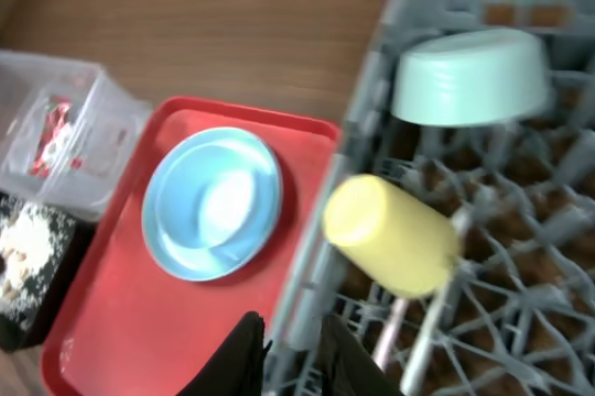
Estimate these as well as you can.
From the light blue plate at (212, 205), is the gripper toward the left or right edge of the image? right
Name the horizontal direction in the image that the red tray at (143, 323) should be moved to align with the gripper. right
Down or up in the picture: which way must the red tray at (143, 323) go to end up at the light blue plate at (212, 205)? up
